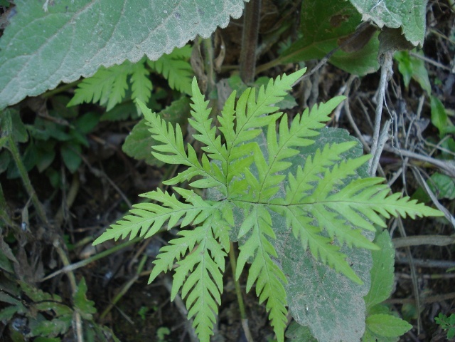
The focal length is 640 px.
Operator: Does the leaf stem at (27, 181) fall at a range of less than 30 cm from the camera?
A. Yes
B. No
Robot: B
